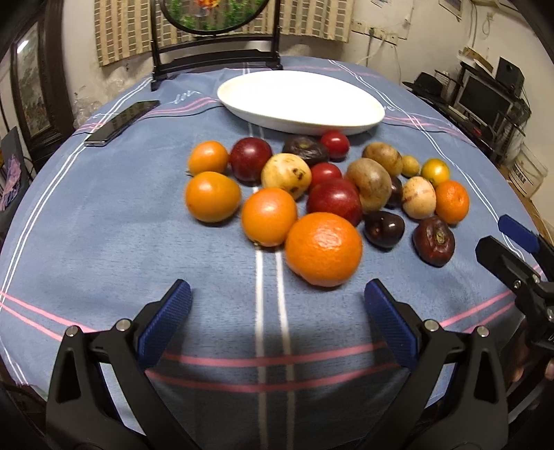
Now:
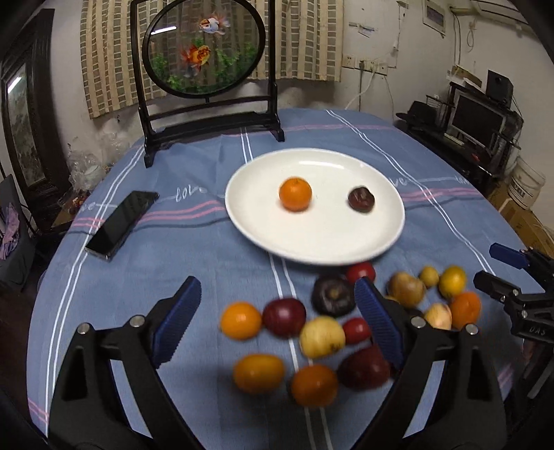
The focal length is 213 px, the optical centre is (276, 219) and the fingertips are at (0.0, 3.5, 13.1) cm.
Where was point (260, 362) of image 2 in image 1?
[216, 176]
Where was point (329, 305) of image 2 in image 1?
[297, 152]
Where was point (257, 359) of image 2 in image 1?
[213, 174]
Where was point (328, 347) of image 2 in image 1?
[289, 172]
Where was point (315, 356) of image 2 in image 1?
[275, 184]
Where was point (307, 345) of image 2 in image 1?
[268, 173]
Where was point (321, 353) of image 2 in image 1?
[283, 179]
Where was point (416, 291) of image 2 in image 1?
[392, 158]
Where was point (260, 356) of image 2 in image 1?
[217, 173]
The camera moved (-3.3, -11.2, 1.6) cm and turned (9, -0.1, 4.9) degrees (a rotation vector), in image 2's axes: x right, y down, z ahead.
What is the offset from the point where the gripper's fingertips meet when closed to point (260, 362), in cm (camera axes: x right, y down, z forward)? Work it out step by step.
In image 1: (216, 176)
Lens distortion: too large to triangulate
Depth ≈ 13.4 cm
Right of the camera ≈ -1.2 cm
Down from the camera ≈ 10.7 cm
From the fingertips = (right, down, depth) - fingertips = (-1.2, 10.7, 13.4) - (0.0, 3.5, 13.1) = (-1.2, 7.2, 0.3) cm
Between the fingers? no
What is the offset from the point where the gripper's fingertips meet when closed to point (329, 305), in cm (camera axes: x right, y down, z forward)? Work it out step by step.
In image 1: (297, 152)
Lens distortion: too large to triangulate
Depth ≈ 18.2 cm
Right of the camera ≈ 4.9 cm
Down from the camera ≈ 8.0 cm
From the fingertips = (right, down, depth) - fingertips = (4.9, 8.0, 18.2) - (0.0, 3.5, 13.1) = (4.9, 4.5, 5.1) cm
Between the fingers? no
